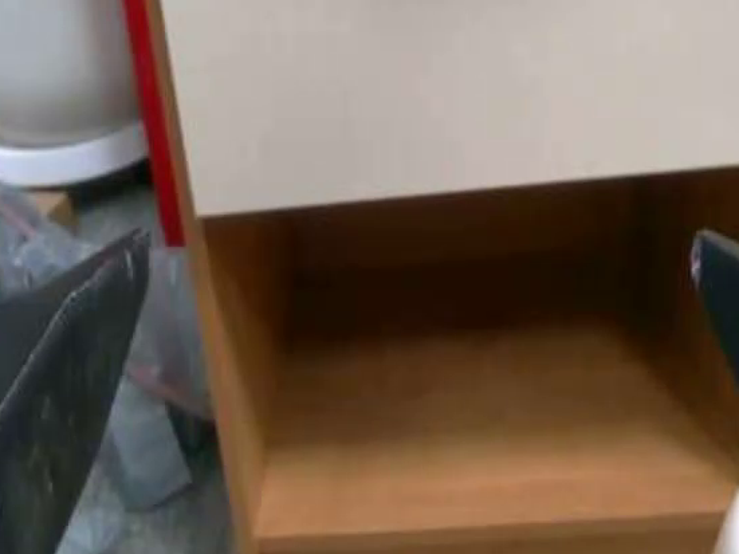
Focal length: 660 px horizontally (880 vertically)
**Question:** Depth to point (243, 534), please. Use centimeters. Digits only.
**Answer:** 48.0

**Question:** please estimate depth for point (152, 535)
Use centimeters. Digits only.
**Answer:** 58.6

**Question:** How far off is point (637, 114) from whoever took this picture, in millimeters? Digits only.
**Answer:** 341

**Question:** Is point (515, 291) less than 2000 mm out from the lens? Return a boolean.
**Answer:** True

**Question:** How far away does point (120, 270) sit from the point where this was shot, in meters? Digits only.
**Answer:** 0.112

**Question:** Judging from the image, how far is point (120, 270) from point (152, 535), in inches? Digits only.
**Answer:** 20.7

